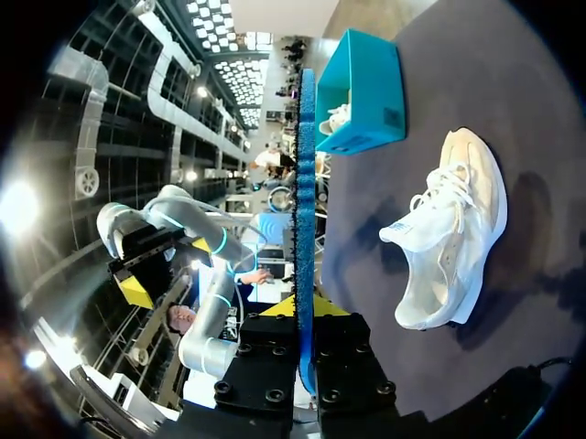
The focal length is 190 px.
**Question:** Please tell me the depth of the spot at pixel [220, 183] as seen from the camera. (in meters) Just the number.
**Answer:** 7.500

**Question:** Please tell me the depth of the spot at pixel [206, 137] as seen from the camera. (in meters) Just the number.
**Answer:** 6.562

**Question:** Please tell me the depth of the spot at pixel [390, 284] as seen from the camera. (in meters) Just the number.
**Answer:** 0.423

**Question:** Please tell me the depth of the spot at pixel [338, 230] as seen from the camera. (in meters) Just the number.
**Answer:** 0.819

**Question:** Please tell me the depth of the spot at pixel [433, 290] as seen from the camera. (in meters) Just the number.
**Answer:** 0.207

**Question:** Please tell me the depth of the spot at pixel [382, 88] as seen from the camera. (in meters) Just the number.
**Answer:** 0.326

